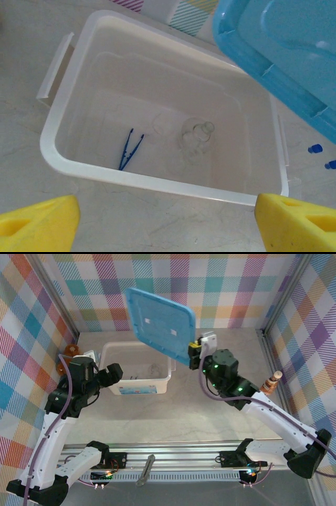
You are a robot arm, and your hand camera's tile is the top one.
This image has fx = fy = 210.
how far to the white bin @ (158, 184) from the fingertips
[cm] ~13.6 centimeters
